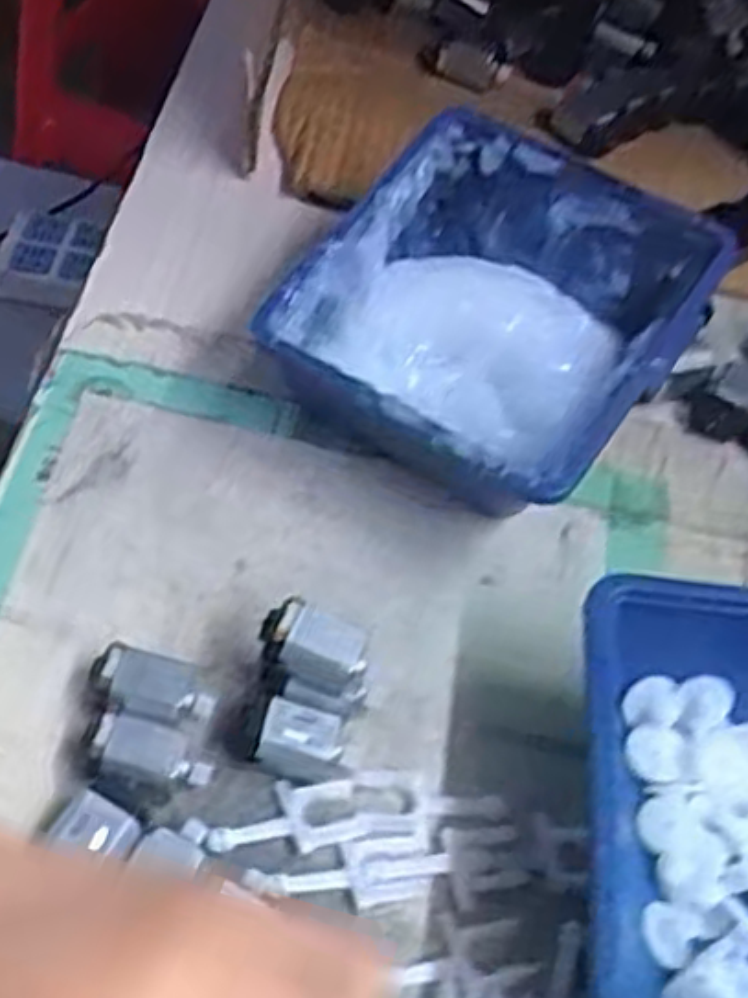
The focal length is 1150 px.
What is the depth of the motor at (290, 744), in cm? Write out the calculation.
Edges: (247, 729), (345, 729)
Actual size ≈ 2.6 cm
Apparent size = 345 − 247 = 98 px
Distance = focal length × actual size / apparent size = 1150 × 2.6 / 98 = 30.5 cm
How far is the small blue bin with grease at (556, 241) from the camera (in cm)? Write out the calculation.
Edges: (344, 215), (648, 394)
Actual size ≈ 11.6 cm
Apparent size = √((648 − 344)² + (394 − 215)²) = 353 px
Distance = focal length × actual size / apparent size = 1150 × 11.6 / 353 = 37.8 cm
